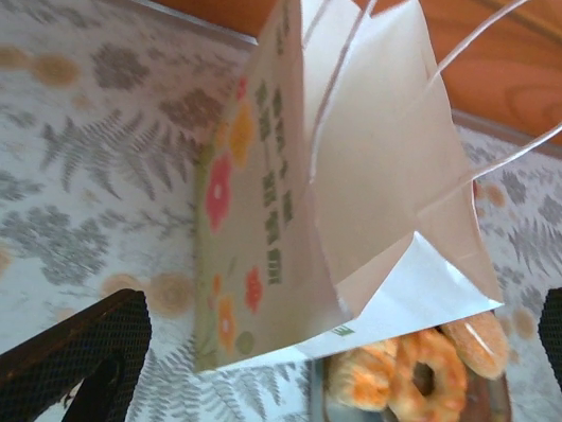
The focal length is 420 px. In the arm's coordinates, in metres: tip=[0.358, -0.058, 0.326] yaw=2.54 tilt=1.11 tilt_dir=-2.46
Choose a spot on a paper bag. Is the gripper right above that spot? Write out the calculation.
Paper bag: at (315, 209)
Where the gripper would land: (151, 396)
Error right in the image ≈ 0.016 m
Error up in the image ≈ 0.054 m
Image right, in the arm's axes = (cos(yaw), sin(yaw)) = (cos(2.54), sin(2.54)) = (-0.824, 0.566)
Image up, in the arm's axes = (-sin(yaw), cos(yaw)) = (-0.566, -0.824)
Move = error right * image right + error up * image up = 0.016 * (-0.824, 0.566) + 0.054 * (-0.566, -0.824) = (-0.044, -0.035) m
Target = tip + move = (0.358, -0.058) + (-0.044, -0.035) = (0.314, -0.093) m
Length of the move = sqrt((-0.044)^2 + (-0.035)^2) = 0.056 m
Lined up (within 0.02 m)? 0.056 >= 0.02, so no
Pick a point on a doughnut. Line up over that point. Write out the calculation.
Doughnut: at (428, 380)
Where the gripper would land: (151, 396)
Error right in the image ≈ 0.280 m
Error up in the image ≈ 0.025 m
Image right, in the arm's axes = (cos(yaw), sin(yaw)) = (cos(2.54), sin(2.54)) = (-0.824, 0.566)
Image up, in the arm's axes = (-sin(yaw), cos(yaw)) = (-0.566, -0.824)
Move = error right * image right + error up * image up = 0.280 * (-0.824, 0.566) + 0.025 * (-0.566, -0.824) = (-0.245, 0.138) m
Target = tip + move = (0.358, -0.058) + (-0.245, 0.138) = (0.113, 0.080) m
Length of the move = sqrt((-0.245)^2 + 0.138^2) = 0.281 m
Lined up already (within 0.02 m)? 0.281 >= 0.02, so no
